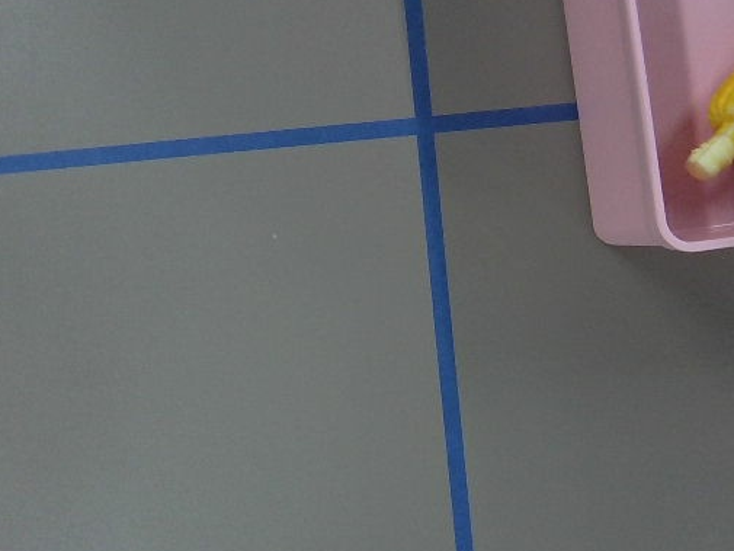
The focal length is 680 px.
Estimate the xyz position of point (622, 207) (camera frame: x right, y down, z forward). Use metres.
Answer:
(0.124, -0.033, 0.330)

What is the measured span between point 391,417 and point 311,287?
88mm

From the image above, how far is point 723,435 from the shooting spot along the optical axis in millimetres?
386

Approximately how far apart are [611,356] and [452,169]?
14.0cm

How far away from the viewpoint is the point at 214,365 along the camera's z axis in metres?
0.382

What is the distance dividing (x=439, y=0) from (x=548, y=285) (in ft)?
0.565

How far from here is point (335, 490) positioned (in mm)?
381

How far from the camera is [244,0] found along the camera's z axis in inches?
15.24

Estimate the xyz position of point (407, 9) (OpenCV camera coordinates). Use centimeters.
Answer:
(2.3, -14.9, 38.8)

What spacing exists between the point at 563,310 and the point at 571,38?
15.0 cm

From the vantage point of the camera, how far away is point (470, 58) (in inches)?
15.29

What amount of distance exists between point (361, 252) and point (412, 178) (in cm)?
5.1

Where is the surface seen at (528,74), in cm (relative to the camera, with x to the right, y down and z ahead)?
(9.1, -11.3, 38.9)

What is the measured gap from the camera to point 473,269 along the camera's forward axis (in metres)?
0.386

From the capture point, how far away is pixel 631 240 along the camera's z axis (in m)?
0.328

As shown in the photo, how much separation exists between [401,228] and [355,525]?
0.172 meters

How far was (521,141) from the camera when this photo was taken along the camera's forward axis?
0.388 m

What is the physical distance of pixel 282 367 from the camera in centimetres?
38.3
